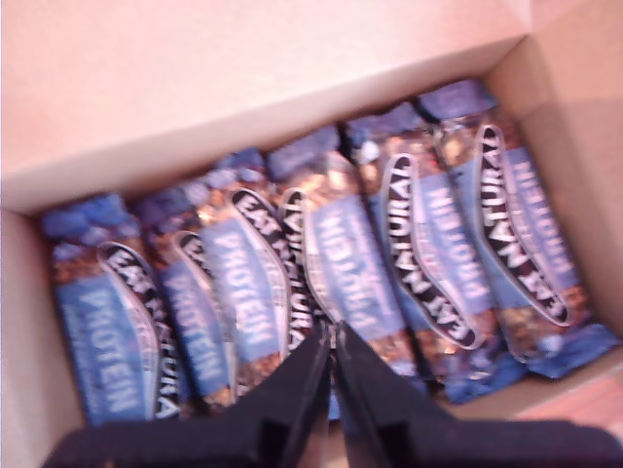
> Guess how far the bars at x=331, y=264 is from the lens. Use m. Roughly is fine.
0.20 m
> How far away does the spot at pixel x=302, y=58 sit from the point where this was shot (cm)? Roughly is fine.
16 cm
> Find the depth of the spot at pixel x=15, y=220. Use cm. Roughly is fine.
18 cm
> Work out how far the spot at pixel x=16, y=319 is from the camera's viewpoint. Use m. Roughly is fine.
0.16 m
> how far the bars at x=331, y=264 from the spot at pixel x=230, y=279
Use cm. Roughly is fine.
5 cm
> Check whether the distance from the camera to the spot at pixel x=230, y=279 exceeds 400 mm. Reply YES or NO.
NO
